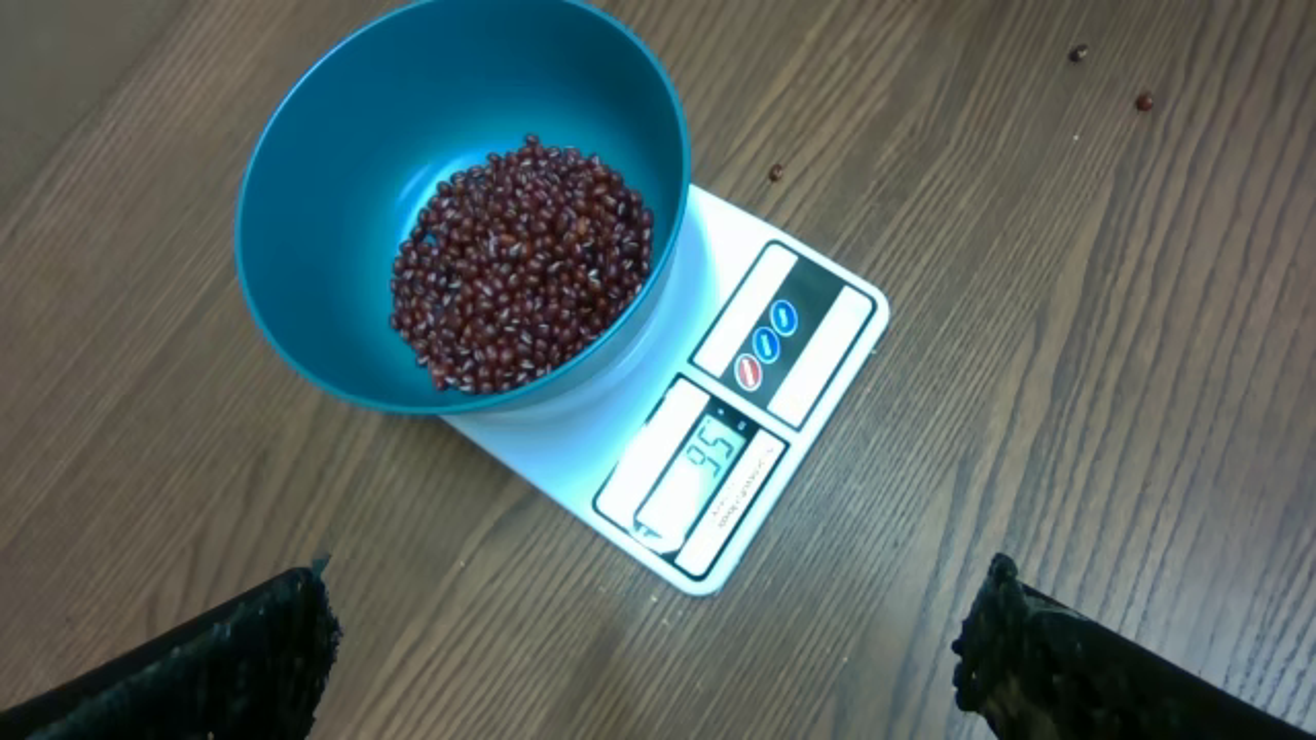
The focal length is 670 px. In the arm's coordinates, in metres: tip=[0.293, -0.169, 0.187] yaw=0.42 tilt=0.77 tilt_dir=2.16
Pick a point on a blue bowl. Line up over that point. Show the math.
Blue bowl: at (467, 72)
Spot straight below the gripper: (733, 591)
Gap right in the image ≈ -0.102 m
Gap up in the image ≈ 0.209 m
Image right, in the arm's axes = (cos(yaw), sin(yaw)) = (cos(0.42), sin(0.42)) = (0.913, 0.408)
Image up, in the arm's axes = (-sin(yaw), cos(yaw)) = (-0.408, 0.913)
Move = gap right * image right + gap up * image up = -0.102 * (0.913, 0.408) + 0.209 * (-0.408, 0.913) = (-0.178, 0.149) m
Target = tip + move = (0.293, -0.169) + (-0.178, 0.149) = (0.115, -0.020) m
Length of the move = sqrt((-0.178)^2 + 0.149^2) = 0.232 m
Lined up before the move (within 0.02 m)? 0.232 >= 0.02, so no
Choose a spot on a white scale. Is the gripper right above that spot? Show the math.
White scale: at (665, 449)
Spot straight below the gripper: (733, 591)
Gap right in the image ≈ -0.025 m
Gap up in the image ≈ 0.056 m
Image right, in the arm's axes = (cos(yaw), sin(yaw)) = (cos(0.42), sin(0.42)) = (0.913, 0.408)
Image up, in the arm's axes = (-sin(yaw), cos(yaw)) = (-0.408, 0.913)
Move = gap right * image right + gap up * image up = -0.025 * (0.913, 0.408) + 0.056 * (-0.408, 0.913) = (-0.046, 0.041) m
Target = tip + move = (0.293, -0.169) + (-0.046, 0.041) = (0.247, -0.128) m
Length of the move = sqrt((-0.046)^2 + 0.041^2) = 0.062 m
Lined up (within 0.02 m)? 0.062 >= 0.02, so no
